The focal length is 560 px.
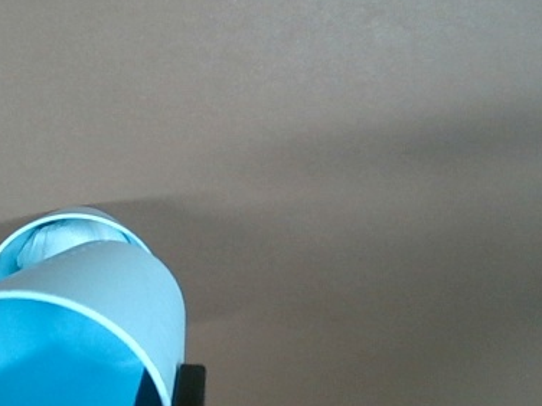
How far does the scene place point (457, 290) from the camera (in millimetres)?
369

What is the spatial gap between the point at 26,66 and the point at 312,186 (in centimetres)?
16.9

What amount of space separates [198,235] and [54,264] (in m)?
0.15

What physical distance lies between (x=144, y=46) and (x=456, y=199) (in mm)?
208

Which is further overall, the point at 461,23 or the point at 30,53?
the point at 461,23

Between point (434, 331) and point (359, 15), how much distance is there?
202mm

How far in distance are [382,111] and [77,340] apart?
0.711 ft

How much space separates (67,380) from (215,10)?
0.20 m

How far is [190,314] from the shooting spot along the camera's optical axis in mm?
319

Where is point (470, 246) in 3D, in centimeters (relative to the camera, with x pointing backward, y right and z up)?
(-36.7, 12.4, -2.8)

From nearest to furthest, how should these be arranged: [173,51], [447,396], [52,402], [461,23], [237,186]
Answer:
[52,402] < [173,51] < [237,186] < [461,23] < [447,396]

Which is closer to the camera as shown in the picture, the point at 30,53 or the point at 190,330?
the point at 30,53

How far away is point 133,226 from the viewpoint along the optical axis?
30.1 centimetres

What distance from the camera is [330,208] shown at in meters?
0.33

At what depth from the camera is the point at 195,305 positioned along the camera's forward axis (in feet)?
1.05

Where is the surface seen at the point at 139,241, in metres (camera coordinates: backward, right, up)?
(-0.296, -0.071, -0.021)

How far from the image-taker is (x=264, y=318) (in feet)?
1.09

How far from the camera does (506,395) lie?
0.39 m

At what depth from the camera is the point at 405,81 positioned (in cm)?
33.5

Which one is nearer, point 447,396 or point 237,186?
point 237,186

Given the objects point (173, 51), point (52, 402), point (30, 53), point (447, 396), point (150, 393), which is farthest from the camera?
point (447, 396)

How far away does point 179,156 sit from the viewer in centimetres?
30.3

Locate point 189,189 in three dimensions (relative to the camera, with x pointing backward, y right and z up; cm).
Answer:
(-30.8, -4.6, 0.8)
